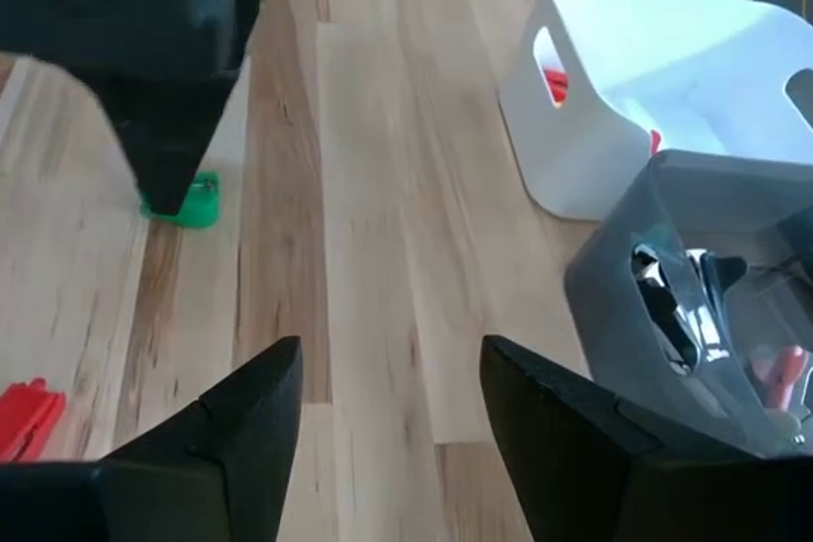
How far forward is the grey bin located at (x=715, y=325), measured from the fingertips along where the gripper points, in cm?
6 cm.
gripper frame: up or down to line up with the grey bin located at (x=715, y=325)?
Down.
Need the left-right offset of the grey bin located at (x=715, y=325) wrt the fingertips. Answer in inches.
5 in to the right.
